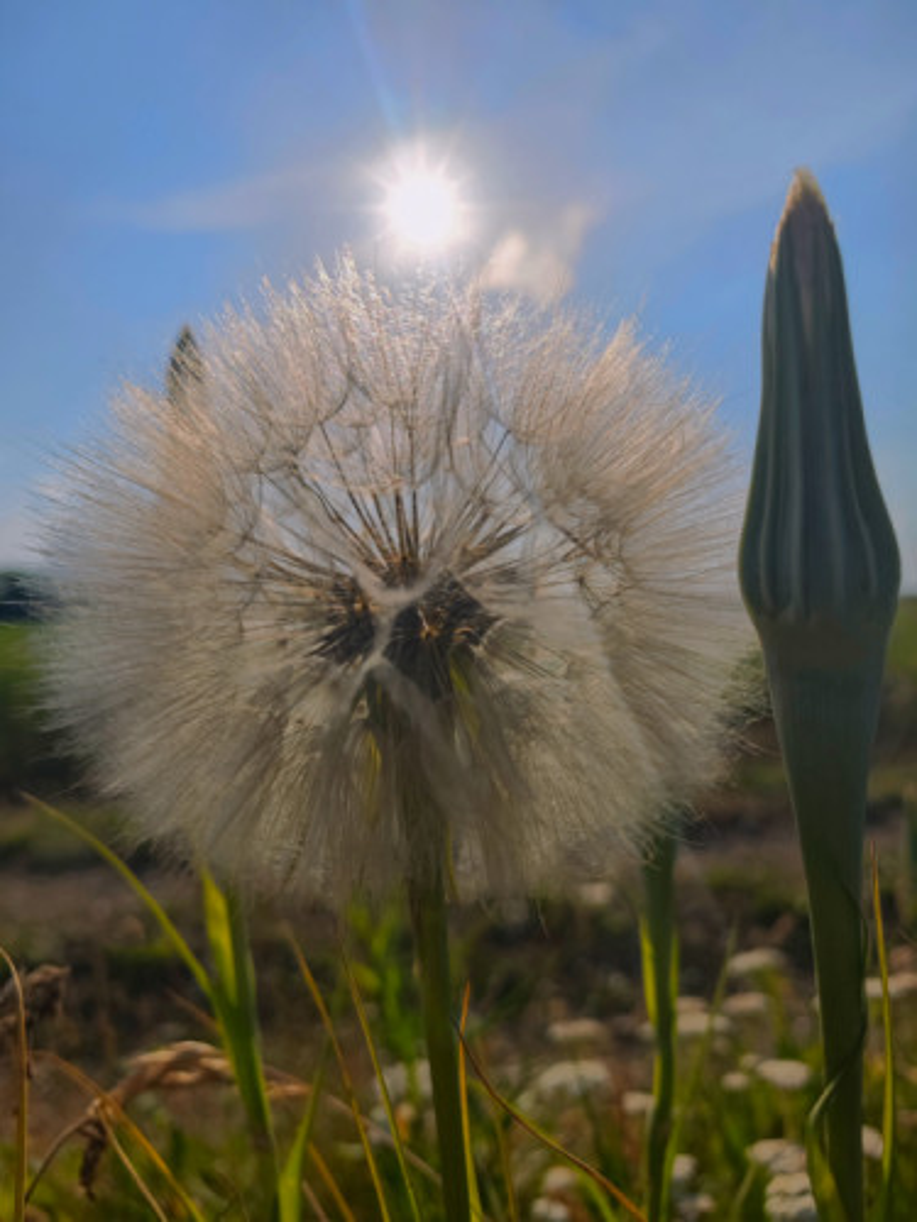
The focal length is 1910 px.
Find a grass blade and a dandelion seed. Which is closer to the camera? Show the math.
Grass blade: at (238, 1003), depth ≈ 28.2 cm
Dandelion seed: at (397, 595), depth ≈ 25.4 cm
Comparison: 25.4 < 28.2
Closer: dandelion seed
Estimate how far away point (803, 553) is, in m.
0.213
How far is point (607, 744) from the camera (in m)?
0.256
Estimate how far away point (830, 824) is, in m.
0.216
